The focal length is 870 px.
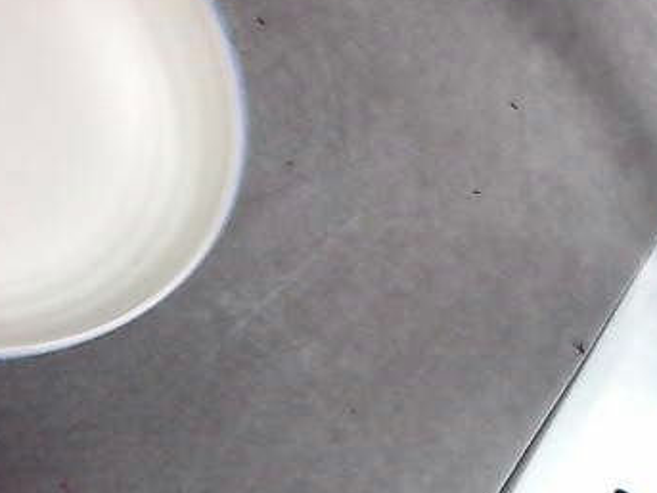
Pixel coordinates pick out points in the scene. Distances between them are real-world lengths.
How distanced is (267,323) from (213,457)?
6.8 centimetres

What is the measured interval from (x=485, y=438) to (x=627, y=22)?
0.370 m

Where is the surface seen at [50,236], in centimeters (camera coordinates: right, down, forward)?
(-9.9, -0.3, 32.6)

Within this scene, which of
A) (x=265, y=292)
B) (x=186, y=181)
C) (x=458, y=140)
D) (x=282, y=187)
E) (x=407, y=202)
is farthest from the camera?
(x=458, y=140)

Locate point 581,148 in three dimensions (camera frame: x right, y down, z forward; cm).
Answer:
(16.2, -6.3, 55.0)

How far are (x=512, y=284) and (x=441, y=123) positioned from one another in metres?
0.104

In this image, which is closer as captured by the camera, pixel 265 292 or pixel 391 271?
pixel 265 292

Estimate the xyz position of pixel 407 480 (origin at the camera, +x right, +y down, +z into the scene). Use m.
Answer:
(0.035, 0.106, 0.388)

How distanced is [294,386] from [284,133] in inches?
5.30

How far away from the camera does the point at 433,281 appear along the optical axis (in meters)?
0.449

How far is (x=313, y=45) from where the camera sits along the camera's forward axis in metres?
0.486

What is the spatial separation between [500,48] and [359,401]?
27.3cm

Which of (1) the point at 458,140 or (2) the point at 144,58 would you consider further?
(1) the point at 458,140

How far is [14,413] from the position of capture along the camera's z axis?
13.06 inches

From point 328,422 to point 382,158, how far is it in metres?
0.156

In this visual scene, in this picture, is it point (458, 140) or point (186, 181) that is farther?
point (458, 140)

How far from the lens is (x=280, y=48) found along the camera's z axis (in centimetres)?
47.4

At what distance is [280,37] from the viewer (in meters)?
0.478

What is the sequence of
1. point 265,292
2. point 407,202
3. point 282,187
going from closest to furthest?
1. point 265,292
2. point 282,187
3. point 407,202

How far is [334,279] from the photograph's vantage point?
16.64 inches

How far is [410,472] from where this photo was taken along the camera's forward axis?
0.390 meters

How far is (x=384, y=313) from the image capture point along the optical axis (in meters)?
0.426

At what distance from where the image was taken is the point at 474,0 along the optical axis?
569 millimetres
